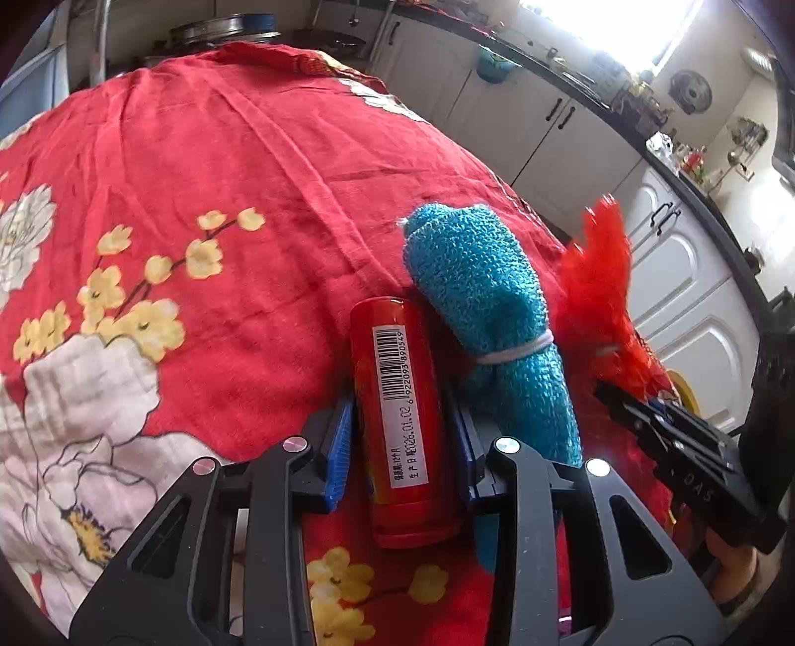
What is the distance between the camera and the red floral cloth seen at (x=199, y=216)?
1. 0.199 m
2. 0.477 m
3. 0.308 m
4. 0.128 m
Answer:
4.
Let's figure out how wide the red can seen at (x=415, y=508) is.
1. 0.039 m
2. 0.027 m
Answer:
2.
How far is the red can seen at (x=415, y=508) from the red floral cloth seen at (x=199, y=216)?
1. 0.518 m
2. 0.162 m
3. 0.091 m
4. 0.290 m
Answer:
2.
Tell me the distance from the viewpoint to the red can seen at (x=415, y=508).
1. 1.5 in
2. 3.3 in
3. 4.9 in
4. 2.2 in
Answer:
2.
